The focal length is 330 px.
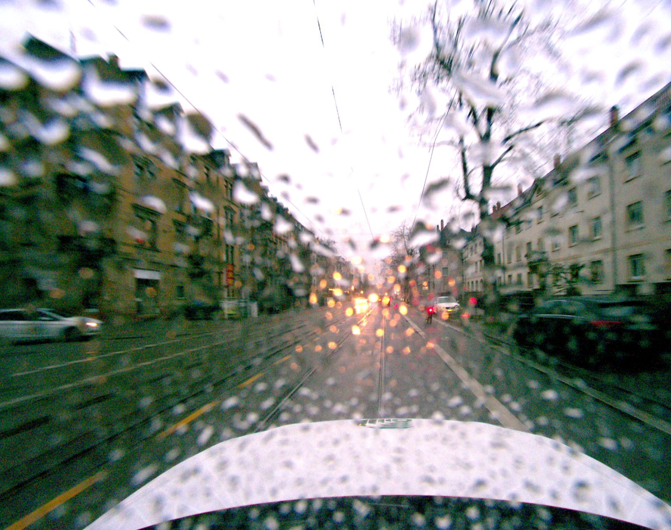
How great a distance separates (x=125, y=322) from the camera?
2362 centimetres

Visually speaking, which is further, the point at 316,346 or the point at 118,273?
the point at 118,273

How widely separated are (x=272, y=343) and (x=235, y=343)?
137 centimetres

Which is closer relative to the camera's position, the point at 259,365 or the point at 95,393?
the point at 95,393

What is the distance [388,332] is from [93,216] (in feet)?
77.1

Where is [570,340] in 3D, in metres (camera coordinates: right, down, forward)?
(5.26, 1.64, 6.72)

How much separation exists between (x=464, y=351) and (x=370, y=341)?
365 centimetres

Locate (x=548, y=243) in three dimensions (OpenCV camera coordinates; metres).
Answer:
(19.27, -1.99, 28.11)

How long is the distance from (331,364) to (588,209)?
79.2ft

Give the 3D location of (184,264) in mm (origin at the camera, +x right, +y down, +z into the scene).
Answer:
(-12656, 104, 30945)

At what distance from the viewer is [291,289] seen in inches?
2382

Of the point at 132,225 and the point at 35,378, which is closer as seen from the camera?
the point at 35,378

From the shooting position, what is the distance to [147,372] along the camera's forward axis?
808 cm

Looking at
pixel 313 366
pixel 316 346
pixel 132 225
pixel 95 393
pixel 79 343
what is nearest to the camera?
pixel 95 393

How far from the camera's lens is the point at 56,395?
6.49 metres

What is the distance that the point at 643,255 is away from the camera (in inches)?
675

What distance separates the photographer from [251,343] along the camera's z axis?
12.5 metres

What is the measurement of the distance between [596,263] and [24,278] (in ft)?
125

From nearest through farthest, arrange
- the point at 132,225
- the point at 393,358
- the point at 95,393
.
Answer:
the point at 95,393, the point at 393,358, the point at 132,225

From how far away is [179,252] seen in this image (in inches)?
1224

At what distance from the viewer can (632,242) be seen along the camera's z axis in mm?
17795

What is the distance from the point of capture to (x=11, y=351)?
15.8 meters

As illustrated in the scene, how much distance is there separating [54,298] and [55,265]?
1.92m
